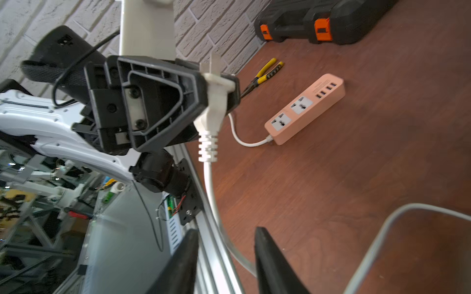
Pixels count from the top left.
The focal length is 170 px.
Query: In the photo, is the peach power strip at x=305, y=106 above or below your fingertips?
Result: above
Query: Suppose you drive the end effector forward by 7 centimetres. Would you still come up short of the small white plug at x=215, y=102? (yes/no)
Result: no
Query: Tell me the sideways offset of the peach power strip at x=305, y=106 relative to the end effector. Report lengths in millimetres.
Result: right: 148 millimetres
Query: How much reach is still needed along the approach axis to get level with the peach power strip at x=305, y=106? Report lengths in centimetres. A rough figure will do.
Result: about 26 centimetres
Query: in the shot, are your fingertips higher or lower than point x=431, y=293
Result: higher
